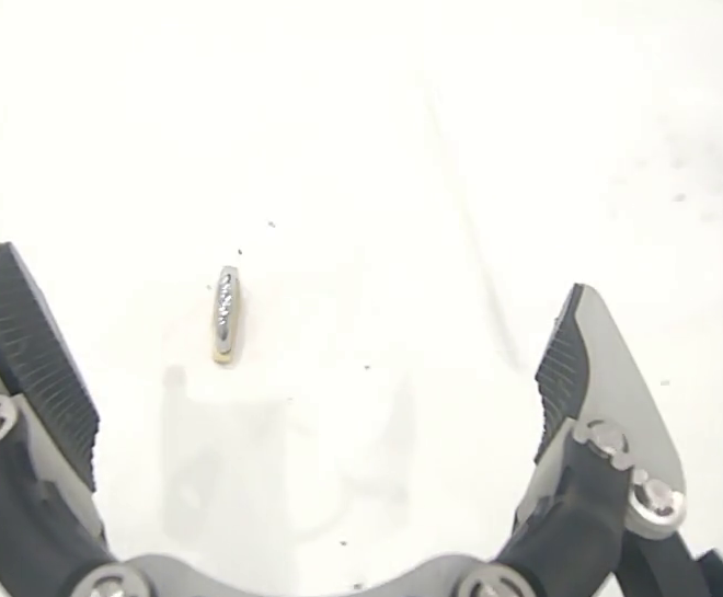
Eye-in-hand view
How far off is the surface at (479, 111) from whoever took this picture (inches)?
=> 12.5
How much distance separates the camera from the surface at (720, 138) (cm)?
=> 35.4
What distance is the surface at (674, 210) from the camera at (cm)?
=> 33.7
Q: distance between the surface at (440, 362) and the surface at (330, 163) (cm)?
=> 12.5
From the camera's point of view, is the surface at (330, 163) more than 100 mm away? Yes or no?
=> Yes
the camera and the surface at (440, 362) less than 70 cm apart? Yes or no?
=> Yes
